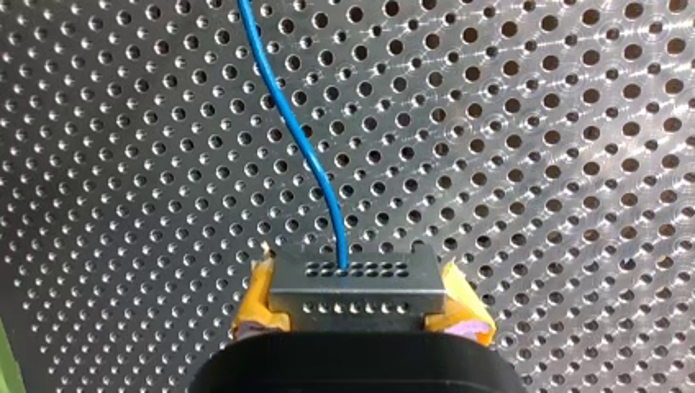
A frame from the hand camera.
Q: I want to know how far the point at <69, 169> is from the connector located at <358, 284>. Measure in centimetres.
A: Roughly 30 cm in a straight line.
Q: For the connector located at <358, 284> and the perforated table located at <531, 164>, which is farther from the camera?
A: The perforated table is the farther one.
Q: Can you tell how far the point at <292, 164> is from the camera (centimetres)?
A: Its depth is about 31 cm.
Q: whether the point at <30, 59> is farther from the viewer than the point at <487, 374>
Reply YES or NO.
A: YES
Q: distance camera the point at <182, 251>
Measure in centimetres.
A: The depth is 35 cm.
Q: Based on this photo, what's the distance between the point at <182, 251> and the perforated table located at <531, 164> (centimetres)?
A: Best guess: 24 cm.
Q: Find the real distance, not the image one, between the point at <292, 164> and the point at <30, 59>. Measure in centimetres.
A: Somewhere around 18 cm.
